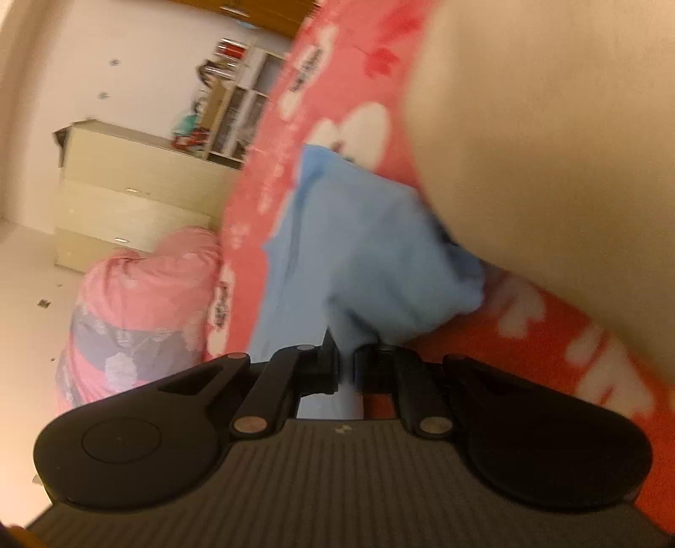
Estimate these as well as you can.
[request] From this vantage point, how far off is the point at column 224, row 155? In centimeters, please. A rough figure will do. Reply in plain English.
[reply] The distance between the lens and the point at column 224, row 155 is 185 centimeters.
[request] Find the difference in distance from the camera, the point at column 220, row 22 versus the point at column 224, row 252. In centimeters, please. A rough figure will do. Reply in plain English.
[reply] The difference in camera distance, the point at column 220, row 22 minus the point at column 224, row 252, is 82 centimeters.
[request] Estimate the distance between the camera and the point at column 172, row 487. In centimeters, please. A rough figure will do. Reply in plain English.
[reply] The range from the camera to the point at column 172, row 487 is 3 centimeters.
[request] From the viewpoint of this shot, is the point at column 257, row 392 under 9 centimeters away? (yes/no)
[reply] Yes.
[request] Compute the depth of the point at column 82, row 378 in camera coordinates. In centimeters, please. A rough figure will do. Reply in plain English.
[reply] The point at column 82, row 378 sits 62 centimeters from the camera.
